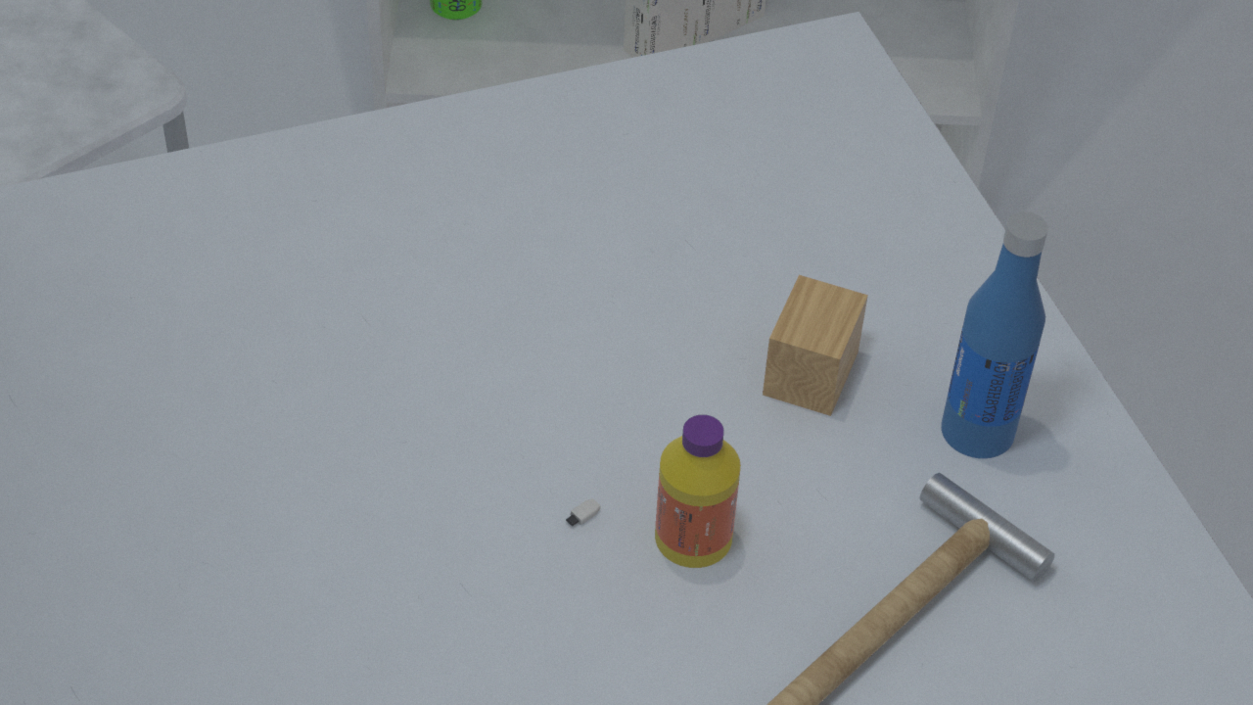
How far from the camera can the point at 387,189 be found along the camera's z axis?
1876mm

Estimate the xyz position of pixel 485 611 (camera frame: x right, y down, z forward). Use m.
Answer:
(-0.106, 0.193, 1.574)

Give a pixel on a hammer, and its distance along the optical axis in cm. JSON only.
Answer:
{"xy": [921, 586], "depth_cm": 157.2}

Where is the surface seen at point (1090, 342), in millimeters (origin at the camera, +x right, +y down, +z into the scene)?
(665, -15, 3026)

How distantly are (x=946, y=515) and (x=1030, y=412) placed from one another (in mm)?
145

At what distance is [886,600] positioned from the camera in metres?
1.563

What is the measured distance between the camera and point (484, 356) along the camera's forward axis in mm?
1746

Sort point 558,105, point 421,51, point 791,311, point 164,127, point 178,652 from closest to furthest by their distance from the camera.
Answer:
point 178,652 → point 791,311 → point 558,105 → point 164,127 → point 421,51

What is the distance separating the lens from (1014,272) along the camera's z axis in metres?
1.555

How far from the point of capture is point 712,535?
1.580m

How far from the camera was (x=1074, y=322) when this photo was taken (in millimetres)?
3051

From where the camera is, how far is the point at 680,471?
154.2cm

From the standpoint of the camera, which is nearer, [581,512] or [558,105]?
[581,512]

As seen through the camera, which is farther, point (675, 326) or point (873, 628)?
point (675, 326)

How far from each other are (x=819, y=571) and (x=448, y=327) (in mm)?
385

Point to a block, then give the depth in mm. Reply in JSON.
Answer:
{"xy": [814, 345], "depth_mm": 1673}

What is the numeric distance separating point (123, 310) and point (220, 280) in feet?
0.279

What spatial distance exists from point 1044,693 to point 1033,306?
0.286 metres

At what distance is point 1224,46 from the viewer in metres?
3.488
